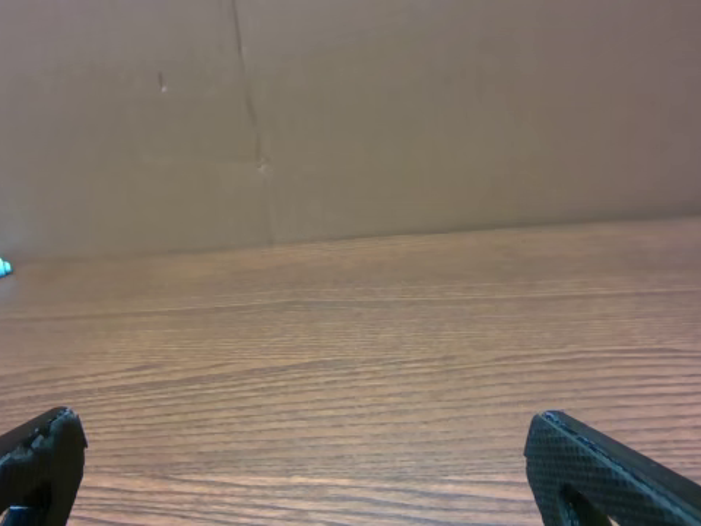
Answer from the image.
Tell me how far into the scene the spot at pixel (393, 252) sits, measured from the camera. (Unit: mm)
Approx. 600 millimetres.
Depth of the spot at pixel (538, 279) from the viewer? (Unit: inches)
Approx. 20.2 inches.
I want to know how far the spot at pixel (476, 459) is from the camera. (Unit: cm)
Approx. 31.4 centimetres.
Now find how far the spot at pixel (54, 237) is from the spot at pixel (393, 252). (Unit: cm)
Approx. 48.3 centimetres.
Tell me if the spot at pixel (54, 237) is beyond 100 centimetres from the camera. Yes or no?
No.
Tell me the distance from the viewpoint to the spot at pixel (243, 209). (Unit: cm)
Approx. 62.4 centimetres.
